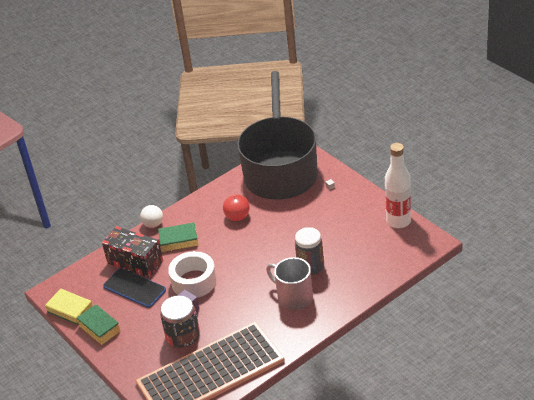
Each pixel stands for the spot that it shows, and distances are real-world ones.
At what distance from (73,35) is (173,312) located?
9.740 feet

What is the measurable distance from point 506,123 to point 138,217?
4.852 feet

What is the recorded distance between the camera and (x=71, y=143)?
4533 millimetres

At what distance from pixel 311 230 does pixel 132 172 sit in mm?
1894

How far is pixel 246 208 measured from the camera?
108.33 inches

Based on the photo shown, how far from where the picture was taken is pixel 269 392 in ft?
11.422

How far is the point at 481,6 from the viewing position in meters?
4.994

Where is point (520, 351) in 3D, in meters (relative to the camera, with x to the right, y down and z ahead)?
(0.799, 0.478, 3.505)

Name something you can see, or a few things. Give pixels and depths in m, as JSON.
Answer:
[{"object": "phone", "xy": [134, 287], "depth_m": 2.629}, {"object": "bottle", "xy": [397, 189], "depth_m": 2.622}]

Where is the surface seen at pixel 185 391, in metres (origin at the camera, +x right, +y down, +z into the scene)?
(-0.174, 0.408, 2.371)

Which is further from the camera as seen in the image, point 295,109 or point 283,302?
point 295,109

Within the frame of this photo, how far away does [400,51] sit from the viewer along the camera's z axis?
4794mm

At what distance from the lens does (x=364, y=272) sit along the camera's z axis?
2604 mm

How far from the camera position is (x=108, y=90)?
4788mm

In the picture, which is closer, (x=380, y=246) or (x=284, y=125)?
(x=380, y=246)

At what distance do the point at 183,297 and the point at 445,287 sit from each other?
149.7cm

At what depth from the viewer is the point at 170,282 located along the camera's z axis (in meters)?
2.644

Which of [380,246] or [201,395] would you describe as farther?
[380,246]
